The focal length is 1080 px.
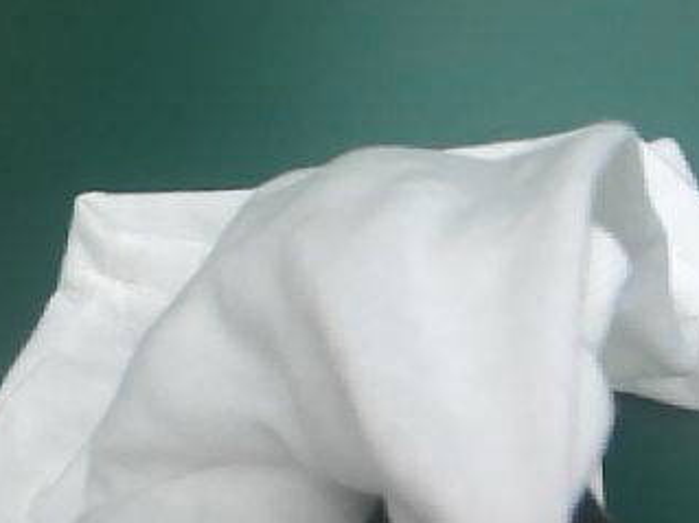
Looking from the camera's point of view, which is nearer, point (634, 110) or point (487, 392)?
point (487, 392)

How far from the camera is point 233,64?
0.769ft

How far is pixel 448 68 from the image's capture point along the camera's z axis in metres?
0.225

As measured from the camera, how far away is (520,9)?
22.4 cm

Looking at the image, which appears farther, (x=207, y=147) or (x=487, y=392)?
(x=207, y=147)

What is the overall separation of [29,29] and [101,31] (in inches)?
0.63

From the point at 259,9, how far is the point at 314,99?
0.077 feet

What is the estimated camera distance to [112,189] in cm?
23.5

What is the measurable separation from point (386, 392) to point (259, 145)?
139 mm

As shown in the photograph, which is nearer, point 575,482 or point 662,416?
point 575,482

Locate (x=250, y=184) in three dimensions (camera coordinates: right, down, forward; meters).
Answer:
(-0.020, -0.016, 0.230)

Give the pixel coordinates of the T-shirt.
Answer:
[312, 403]

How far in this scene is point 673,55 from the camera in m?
0.216

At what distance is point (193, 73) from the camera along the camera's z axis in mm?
236

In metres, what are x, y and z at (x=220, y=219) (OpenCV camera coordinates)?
(-0.026, -0.009, 0.227)

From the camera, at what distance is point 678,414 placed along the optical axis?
0.207 meters

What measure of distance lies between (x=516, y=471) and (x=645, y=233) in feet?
0.329

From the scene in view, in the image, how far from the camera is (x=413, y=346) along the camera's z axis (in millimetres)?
100
